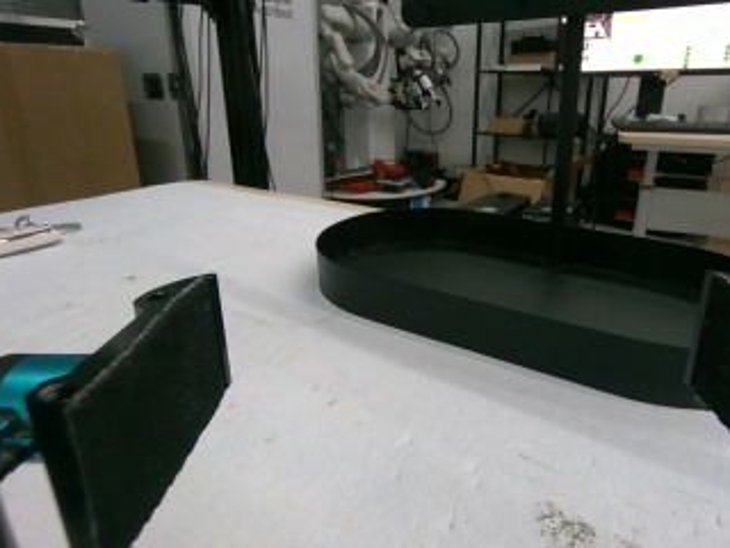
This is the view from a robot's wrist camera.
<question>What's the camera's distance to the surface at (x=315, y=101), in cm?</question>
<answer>273.8 cm</answer>
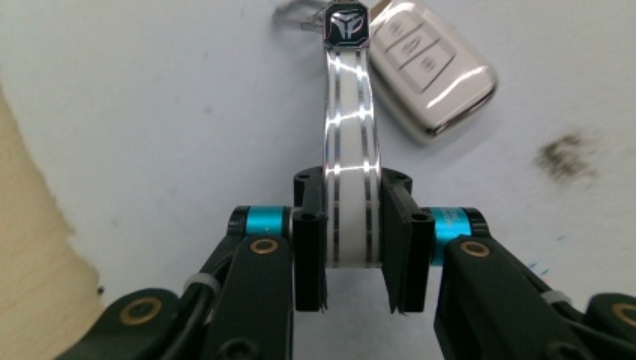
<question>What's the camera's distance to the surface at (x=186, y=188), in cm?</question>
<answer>14.2 cm</answer>
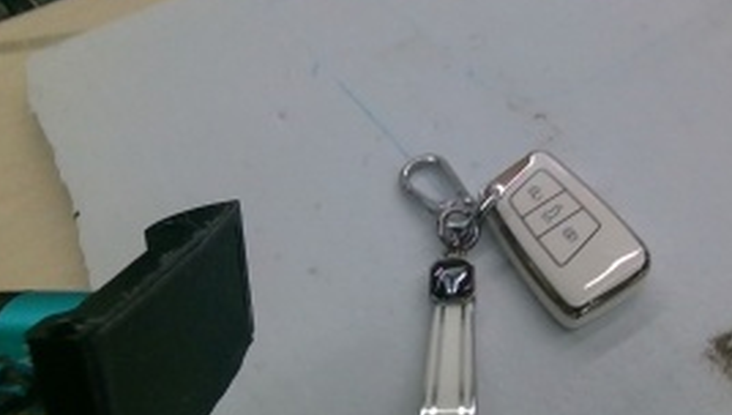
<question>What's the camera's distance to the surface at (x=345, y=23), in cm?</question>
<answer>32.7 cm</answer>
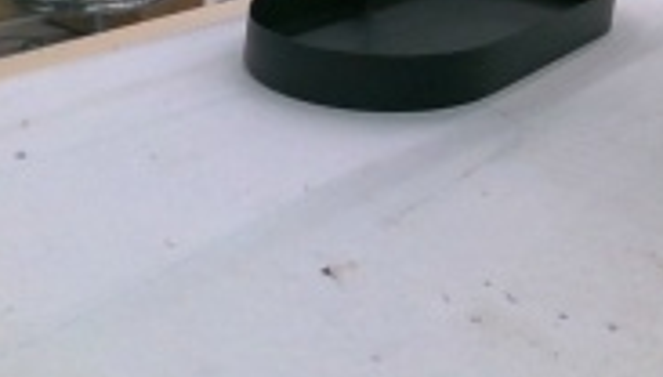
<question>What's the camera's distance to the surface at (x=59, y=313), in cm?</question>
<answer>24.7 cm</answer>
